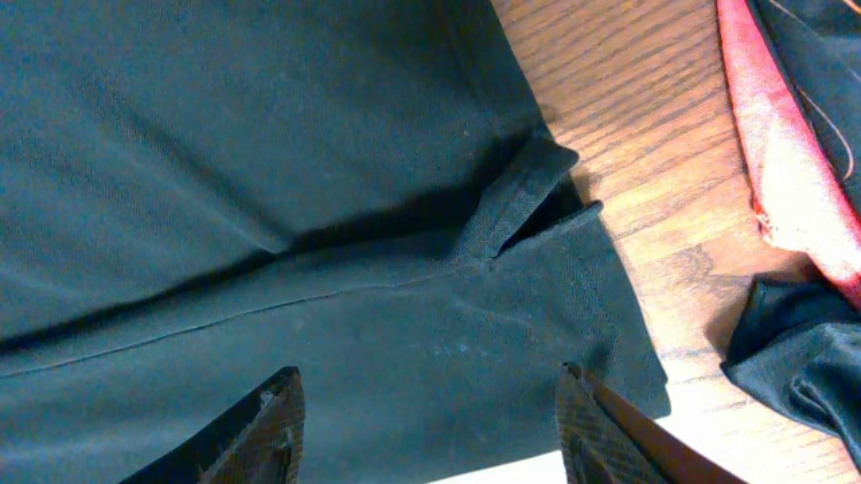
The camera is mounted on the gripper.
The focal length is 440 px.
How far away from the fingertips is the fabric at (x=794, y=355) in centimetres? 15.9 cm
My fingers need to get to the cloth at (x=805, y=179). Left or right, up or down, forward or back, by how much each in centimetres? right 13.4 cm, up 2.7 cm and forward 7.7 cm
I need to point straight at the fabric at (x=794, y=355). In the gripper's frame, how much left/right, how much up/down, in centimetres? right 14.2 cm and down 3.9 cm
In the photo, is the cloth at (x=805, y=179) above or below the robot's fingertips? above
